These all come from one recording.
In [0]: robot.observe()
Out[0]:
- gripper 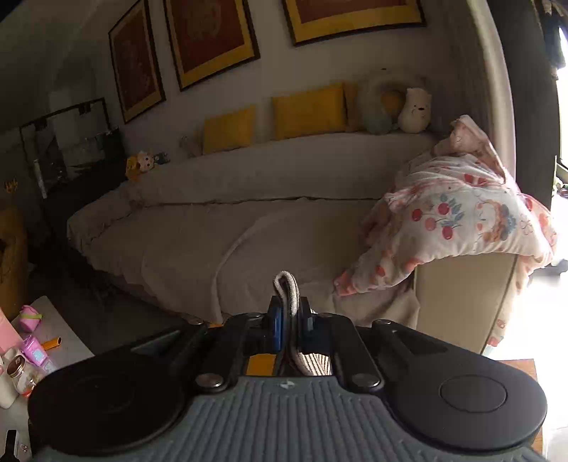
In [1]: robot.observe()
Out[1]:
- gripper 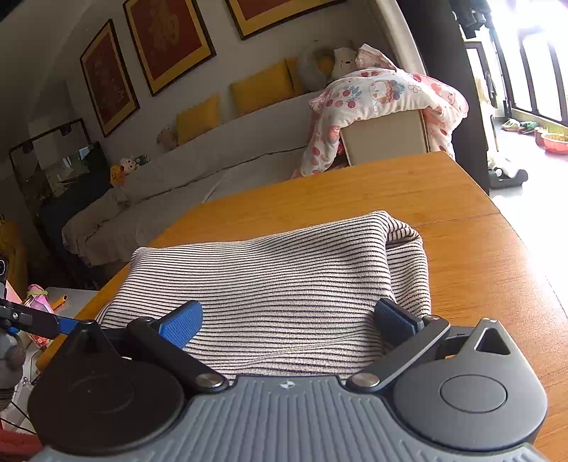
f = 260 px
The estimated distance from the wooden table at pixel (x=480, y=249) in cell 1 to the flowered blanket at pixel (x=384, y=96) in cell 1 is 2 feet.
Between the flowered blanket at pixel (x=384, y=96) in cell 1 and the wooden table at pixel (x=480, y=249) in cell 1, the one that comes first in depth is the wooden table.
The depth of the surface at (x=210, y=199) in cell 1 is 3 feet.
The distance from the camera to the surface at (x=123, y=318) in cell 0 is 5 feet.
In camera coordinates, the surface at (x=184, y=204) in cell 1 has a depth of 4 feet.
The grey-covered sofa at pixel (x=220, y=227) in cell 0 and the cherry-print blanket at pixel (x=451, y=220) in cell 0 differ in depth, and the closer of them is the cherry-print blanket.
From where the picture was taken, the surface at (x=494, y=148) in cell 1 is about 4 feet away.
